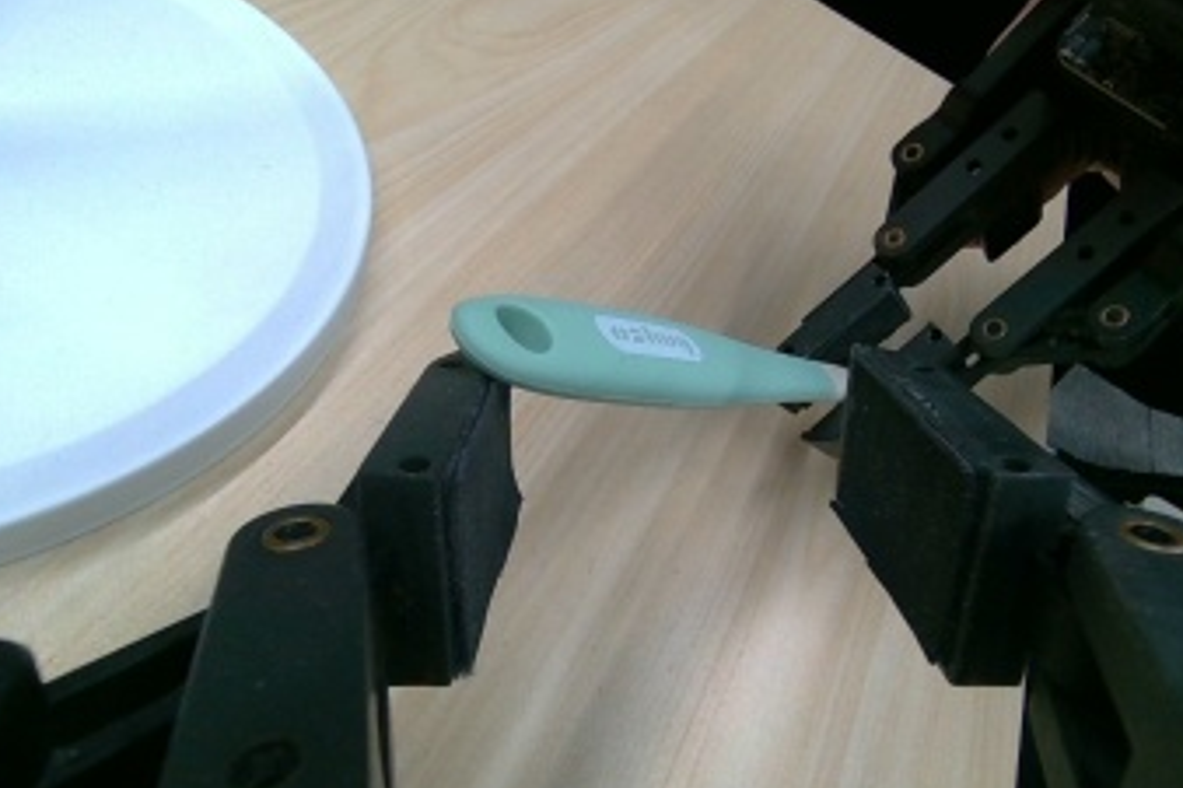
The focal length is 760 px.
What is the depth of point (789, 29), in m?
0.386
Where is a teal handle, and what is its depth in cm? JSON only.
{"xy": [582, 351], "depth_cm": 9.5}
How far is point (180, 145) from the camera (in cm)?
19.0
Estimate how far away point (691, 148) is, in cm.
29.2
